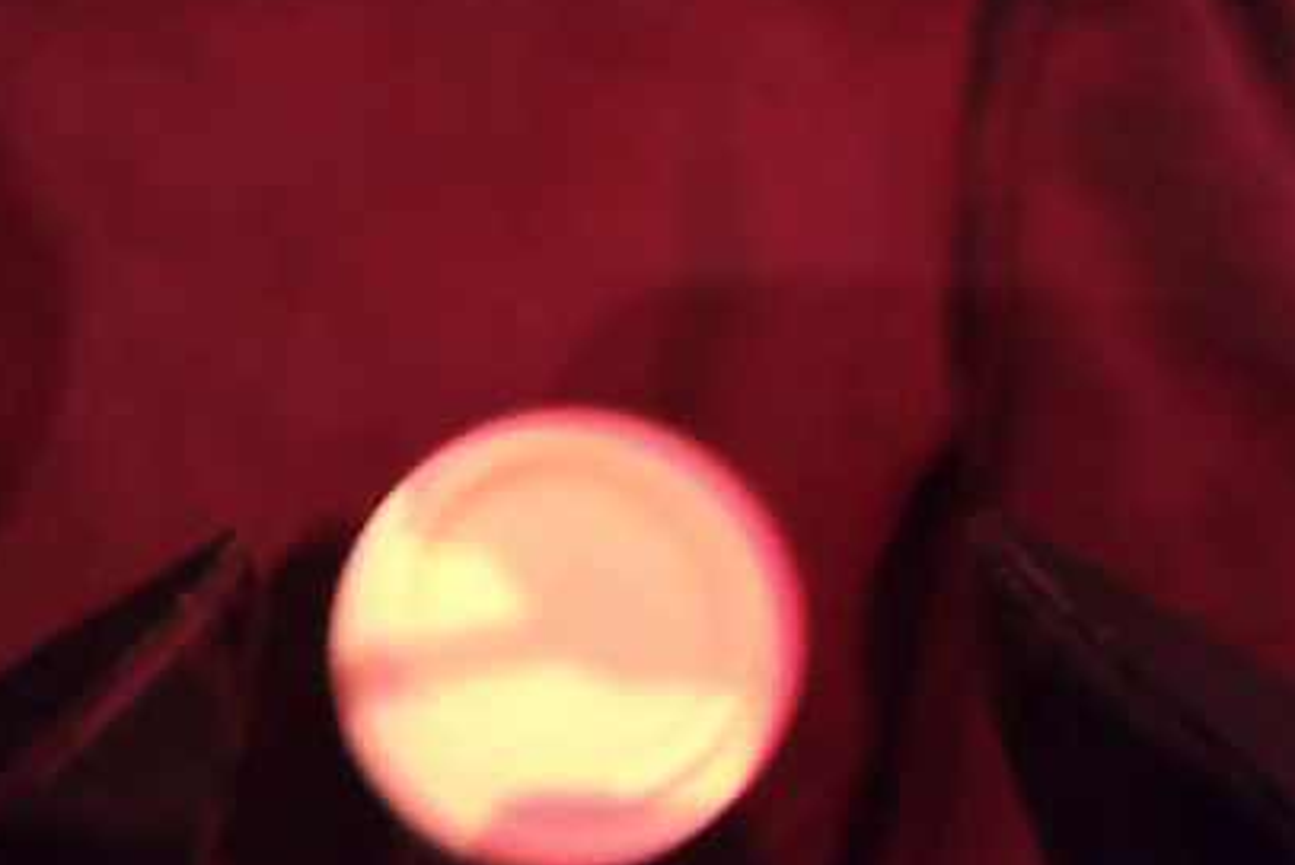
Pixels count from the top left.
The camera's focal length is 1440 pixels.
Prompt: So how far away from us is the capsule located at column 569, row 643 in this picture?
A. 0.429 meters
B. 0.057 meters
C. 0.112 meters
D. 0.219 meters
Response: C. 0.112 meters

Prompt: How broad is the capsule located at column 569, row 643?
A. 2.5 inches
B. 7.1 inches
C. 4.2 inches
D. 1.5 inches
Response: D. 1.5 inches

